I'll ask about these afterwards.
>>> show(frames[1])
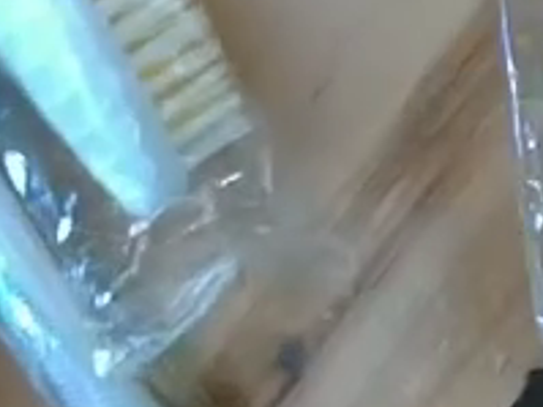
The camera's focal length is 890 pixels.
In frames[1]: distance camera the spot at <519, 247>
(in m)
0.087 metres
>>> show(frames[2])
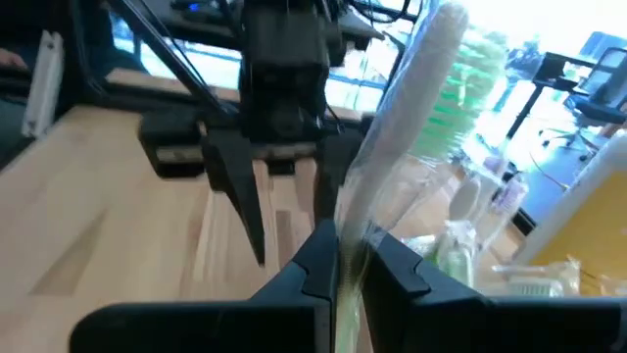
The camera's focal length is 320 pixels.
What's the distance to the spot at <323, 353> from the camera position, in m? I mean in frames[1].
0.099 metres
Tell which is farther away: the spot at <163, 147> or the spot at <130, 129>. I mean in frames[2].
The spot at <130, 129>
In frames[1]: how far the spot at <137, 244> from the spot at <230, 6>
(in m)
0.029 metres
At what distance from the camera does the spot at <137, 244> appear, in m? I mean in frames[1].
0.103 metres
